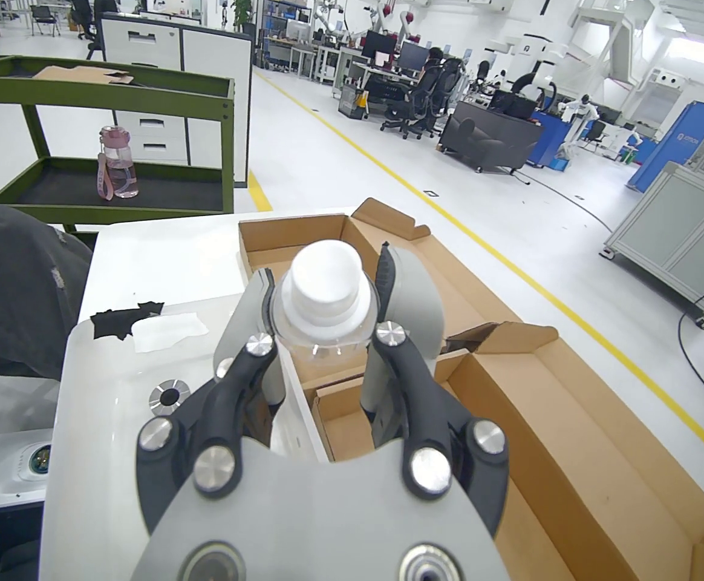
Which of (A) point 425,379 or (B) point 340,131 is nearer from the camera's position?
(A) point 425,379

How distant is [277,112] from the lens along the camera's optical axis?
3.455 m

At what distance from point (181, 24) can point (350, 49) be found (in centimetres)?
424.2

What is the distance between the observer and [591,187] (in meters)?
4.301

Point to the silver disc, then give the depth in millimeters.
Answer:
(169, 396), 292 millimeters

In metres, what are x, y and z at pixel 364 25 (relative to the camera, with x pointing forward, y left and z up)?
(5.135, -0.248, 5.205)

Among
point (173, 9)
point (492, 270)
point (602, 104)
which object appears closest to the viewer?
point (492, 270)

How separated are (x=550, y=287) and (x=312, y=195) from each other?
171.0cm

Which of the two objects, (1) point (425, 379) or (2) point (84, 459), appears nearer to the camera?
(1) point (425, 379)

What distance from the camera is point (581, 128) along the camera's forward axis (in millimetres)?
4968

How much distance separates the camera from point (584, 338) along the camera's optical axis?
1555 millimetres

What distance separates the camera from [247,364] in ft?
0.271

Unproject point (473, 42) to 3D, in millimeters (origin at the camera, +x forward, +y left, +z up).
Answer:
(4508, -2084, 4204)

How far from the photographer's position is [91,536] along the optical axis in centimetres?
23.2

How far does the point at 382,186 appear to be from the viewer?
7.973 ft

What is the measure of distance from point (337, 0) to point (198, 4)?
105.13 inches

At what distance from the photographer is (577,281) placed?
2026 millimetres

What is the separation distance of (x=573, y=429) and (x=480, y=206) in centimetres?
257.7
